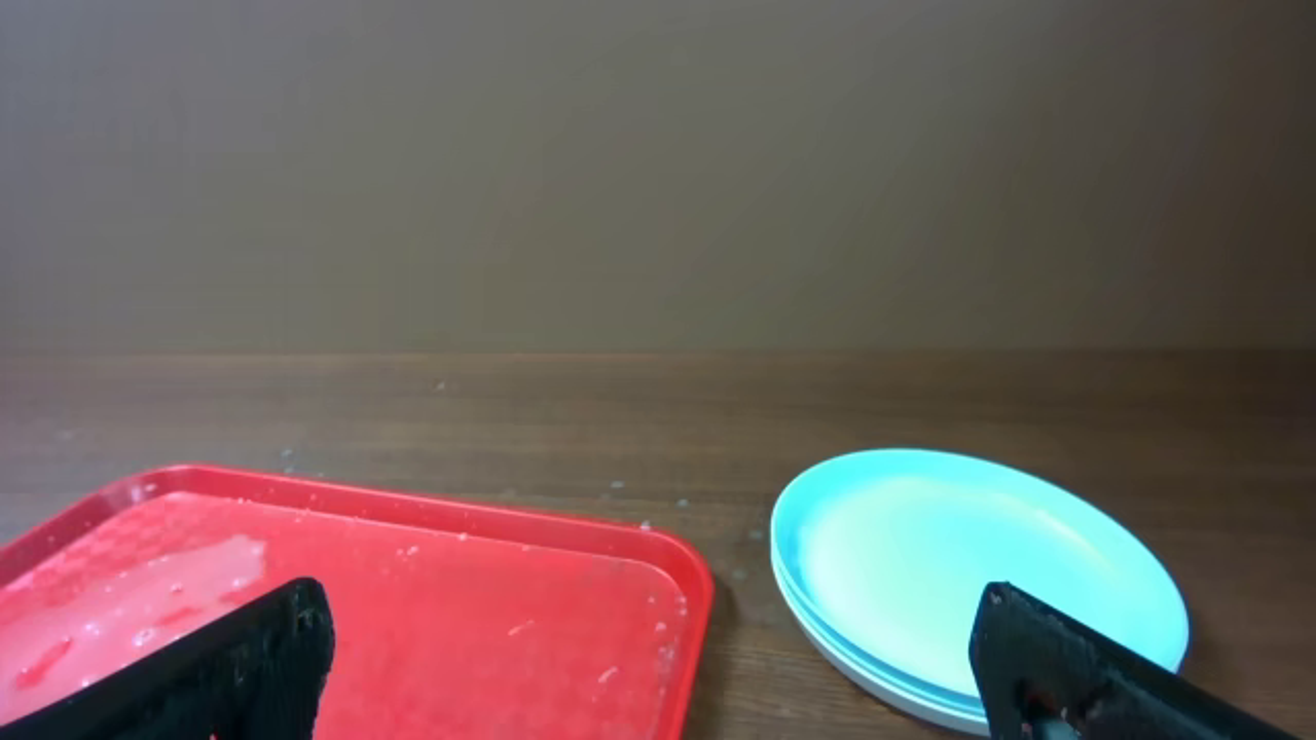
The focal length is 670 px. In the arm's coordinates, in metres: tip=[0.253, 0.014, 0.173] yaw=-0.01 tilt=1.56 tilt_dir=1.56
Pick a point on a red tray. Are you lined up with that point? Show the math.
Red tray: at (523, 615)
Going straight down, the gripper lands: below the picture
Gap right in the picture ≈ -0.073 m
Gap up in the picture ≈ 0.181 m
Picture right, in the arm's axes = (cos(yaw), sin(yaw)) = (cos(-0.01), sin(-0.01)) = (1.000, -0.010)
Picture up, in the arm's axes = (-sin(yaw), cos(yaw)) = (0.010, 1.000)
Move = gap right × picture right + gap up × picture up = -0.073 × (1.000, -0.010) + 0.181 × (0.010, 1.000) = (-0.071, 0.182) m
Target = tip + move = (0.253, 0.014) + (-0.071, 0.182) = (0.182, 0.196) m
Length of the move = √((-0.071)² + 0.182²) = 0.195 m
Lined up (within 0.02 m)? 0.195 ≥ 0.02, so no
